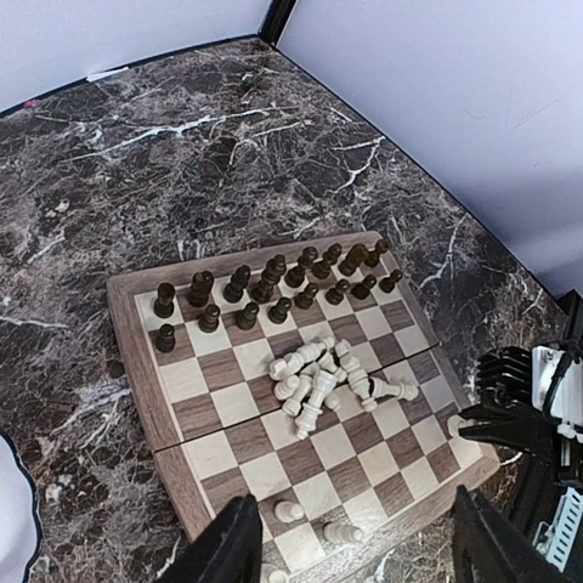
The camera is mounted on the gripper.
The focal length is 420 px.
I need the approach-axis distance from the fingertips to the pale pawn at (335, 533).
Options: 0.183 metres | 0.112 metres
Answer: 0.112 metres
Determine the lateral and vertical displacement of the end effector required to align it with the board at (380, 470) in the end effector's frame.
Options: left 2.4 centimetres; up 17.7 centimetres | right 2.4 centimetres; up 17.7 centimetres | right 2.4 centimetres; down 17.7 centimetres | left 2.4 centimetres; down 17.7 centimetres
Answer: right 2.4 centimetres; down 17.7 centimetres
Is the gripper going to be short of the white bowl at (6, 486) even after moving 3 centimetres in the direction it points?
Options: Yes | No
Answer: Yes
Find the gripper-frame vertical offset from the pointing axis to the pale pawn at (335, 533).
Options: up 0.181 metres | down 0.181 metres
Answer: down 0.181 metres
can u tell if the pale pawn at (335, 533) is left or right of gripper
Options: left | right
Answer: left
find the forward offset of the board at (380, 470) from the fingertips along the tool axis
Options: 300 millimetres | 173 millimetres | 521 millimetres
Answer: 173 millimetres
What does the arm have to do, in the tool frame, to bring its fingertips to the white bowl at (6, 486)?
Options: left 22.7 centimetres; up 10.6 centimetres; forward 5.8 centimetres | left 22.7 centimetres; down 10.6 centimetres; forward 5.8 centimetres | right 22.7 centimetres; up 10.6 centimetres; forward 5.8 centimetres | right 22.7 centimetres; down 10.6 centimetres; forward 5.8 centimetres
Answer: left 22.7 centimetres; down 10.6 centimetres; forward 5.8 centimetres
